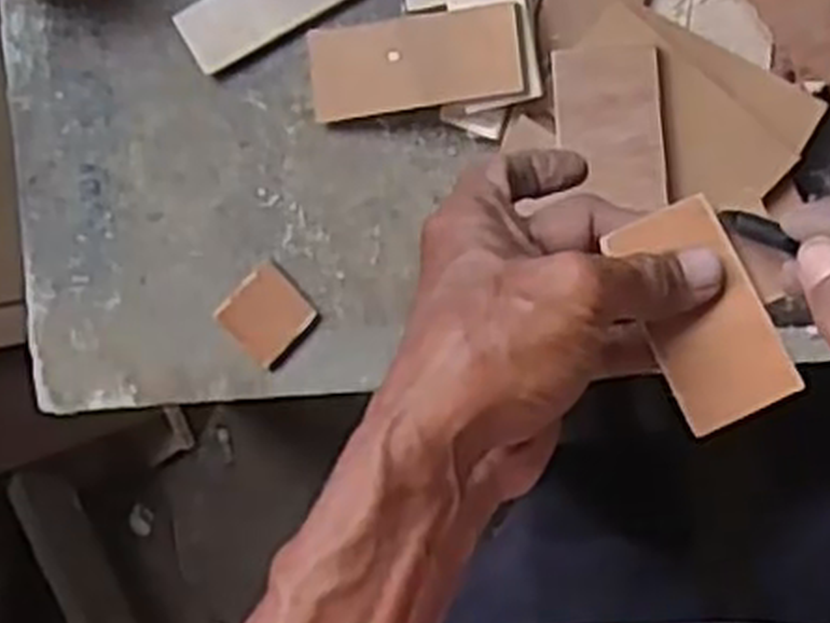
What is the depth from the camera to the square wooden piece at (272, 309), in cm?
59.4
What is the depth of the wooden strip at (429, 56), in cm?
56.5
